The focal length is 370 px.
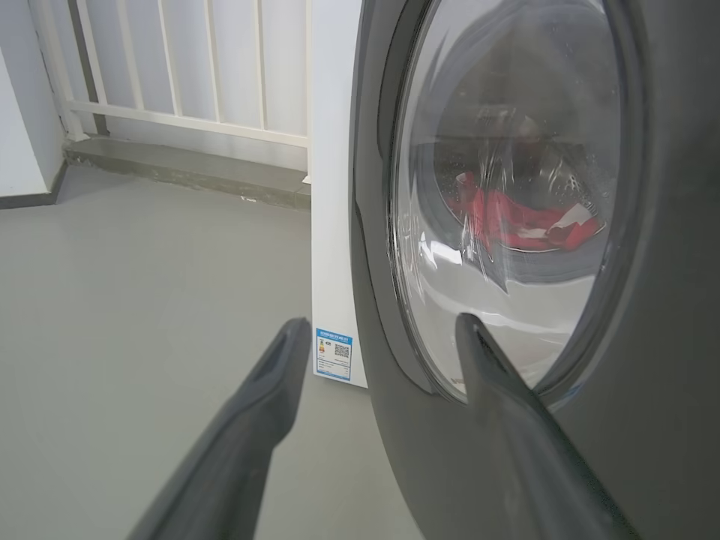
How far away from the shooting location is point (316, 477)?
52.2cm

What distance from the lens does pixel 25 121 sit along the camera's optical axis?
105.1 centimetres

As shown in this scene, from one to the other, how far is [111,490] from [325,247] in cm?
41.6

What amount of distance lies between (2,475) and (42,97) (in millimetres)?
1164

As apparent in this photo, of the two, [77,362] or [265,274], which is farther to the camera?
[265,274]

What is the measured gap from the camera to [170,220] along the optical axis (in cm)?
114.5

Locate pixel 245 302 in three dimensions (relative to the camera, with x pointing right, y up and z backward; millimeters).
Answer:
(-249, -72, -837)

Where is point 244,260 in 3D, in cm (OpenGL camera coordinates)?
(-29.5, 2.4, -97.5)

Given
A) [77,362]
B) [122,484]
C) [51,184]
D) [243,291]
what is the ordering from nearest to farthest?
1. [122,484]
2. [77,362]
3. [243,291]
4. [51,184]

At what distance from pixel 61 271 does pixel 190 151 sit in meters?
0.622

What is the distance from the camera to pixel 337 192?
0.456 metres

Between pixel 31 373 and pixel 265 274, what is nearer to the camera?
pixel 31 373

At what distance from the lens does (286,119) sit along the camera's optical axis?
3.653 feet

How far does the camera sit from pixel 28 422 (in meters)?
0.567

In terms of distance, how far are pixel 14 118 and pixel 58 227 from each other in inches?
12.57

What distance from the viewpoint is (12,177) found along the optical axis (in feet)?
3.578

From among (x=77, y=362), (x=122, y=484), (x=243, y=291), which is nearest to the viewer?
(x=122, y=484)

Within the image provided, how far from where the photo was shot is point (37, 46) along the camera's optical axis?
1.158 m

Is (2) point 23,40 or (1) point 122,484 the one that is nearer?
(1) point 122,484

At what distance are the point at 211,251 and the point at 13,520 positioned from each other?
25.56 inches

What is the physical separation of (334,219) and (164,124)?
3.701 feet

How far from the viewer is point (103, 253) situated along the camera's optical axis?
96.1 centimetres

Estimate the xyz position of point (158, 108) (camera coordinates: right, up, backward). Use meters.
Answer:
(-0.648, 0.522, -1.217)
